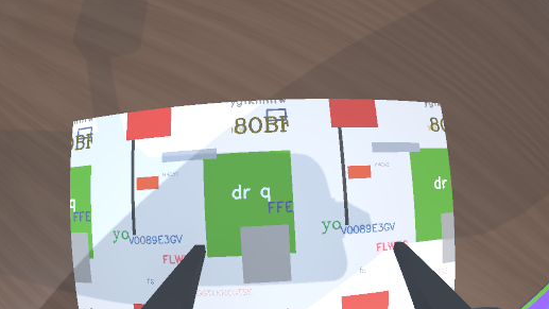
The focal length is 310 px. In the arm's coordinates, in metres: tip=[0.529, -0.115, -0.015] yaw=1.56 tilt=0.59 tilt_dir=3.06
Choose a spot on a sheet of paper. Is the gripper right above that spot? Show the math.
Sheet of paper: pixel (260, 209)
Spot straight below the gripper: (297, 245)
Gap right in the picture ~ -0.017 m
Gap up in the picture ~ 0.018 m
Picture right, in the arm's axes = (cos(yaw), sin(yaw)) = (cos(1.56), sin(1.56)) = (0.011, 1.000)
Picture up, in the arm's axes = (-sin(yaw), cos(yaw)) = (-1.000, 0.011)
Move = gap right * picture right + gap up * picture up = -0.017 * (0.011, 1.000) + 0.018 * (-1.000, 0.011) = (-0.018, -0.017) m
New position = tip + move = (0.529, -0.115) + (-0.018, -0.017) = (0.511, -0.132) m
Length of the move = sqrt((-0.018)**2 + (-0.017)**2) = 0.025 m
Lined up (within 0.02 m)? 0.025 >= 0.02, so no
